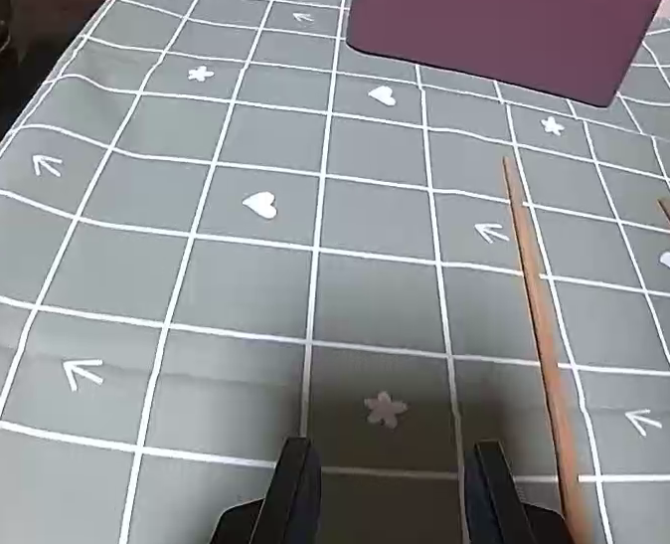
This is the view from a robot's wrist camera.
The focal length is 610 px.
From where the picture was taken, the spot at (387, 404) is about 0.197 m away.
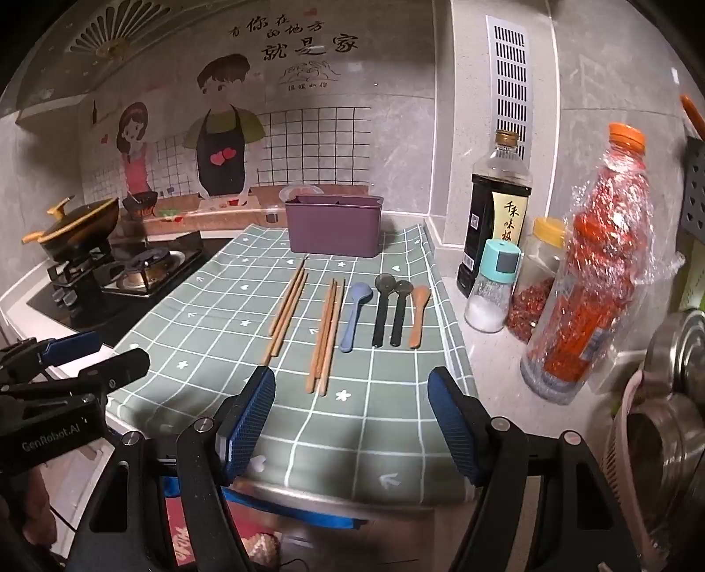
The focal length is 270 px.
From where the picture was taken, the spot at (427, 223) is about 0.566 m away.
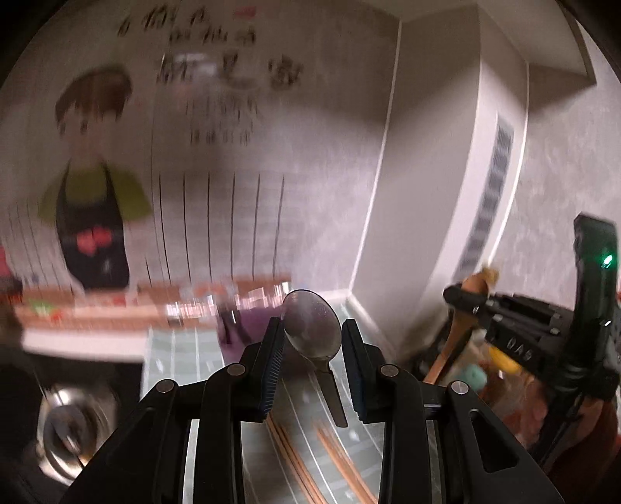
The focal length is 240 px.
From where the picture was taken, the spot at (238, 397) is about 0.070 m away.
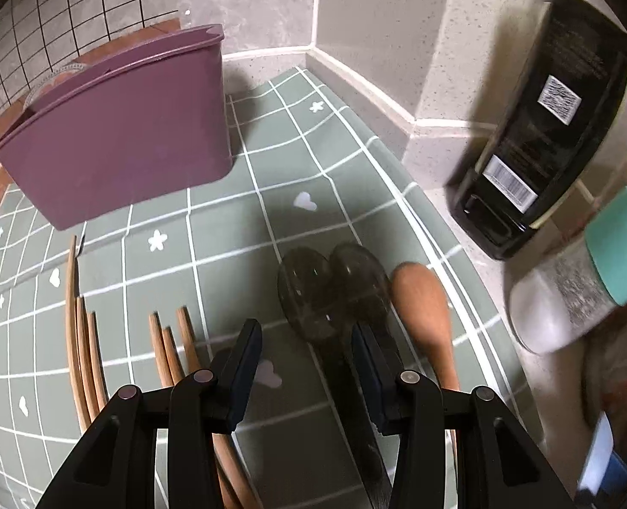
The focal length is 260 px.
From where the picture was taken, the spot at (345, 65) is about 0.202 m away.
